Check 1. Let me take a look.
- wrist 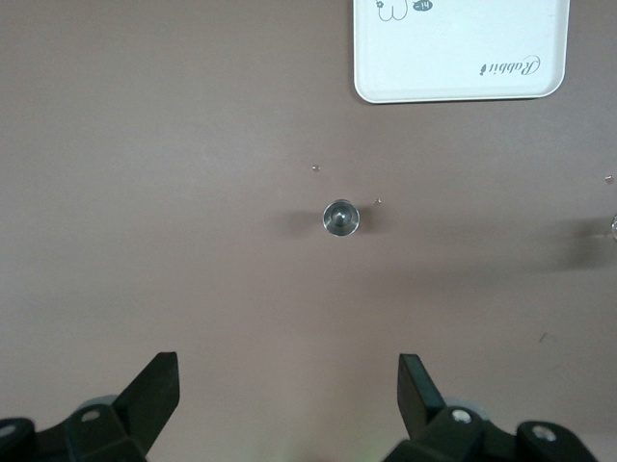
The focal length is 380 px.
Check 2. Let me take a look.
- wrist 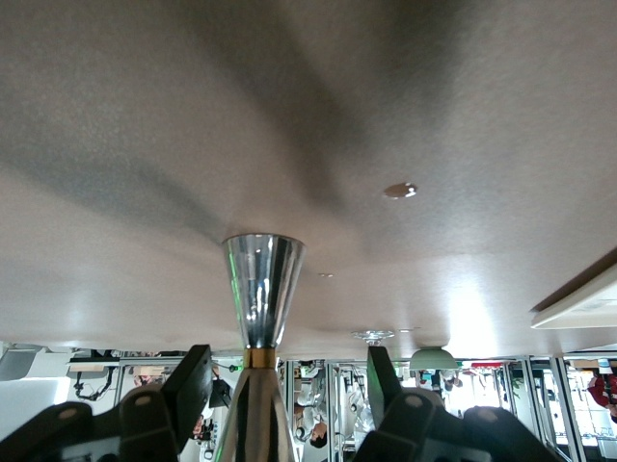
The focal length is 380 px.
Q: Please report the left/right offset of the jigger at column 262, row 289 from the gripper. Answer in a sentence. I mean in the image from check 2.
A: The arm's lateral step to align the jaws with the jigger at column 262, row 289 is 12 mm left.
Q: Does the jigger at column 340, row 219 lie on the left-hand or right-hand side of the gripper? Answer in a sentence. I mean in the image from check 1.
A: Compared with the jaws, the jigger at column 340, row 219 is off to the right.
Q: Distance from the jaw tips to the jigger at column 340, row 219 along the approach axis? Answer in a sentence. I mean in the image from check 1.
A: Measured along the approach axis, the fingertips are short of the jigger at column 340, row 219 by 436 mm.
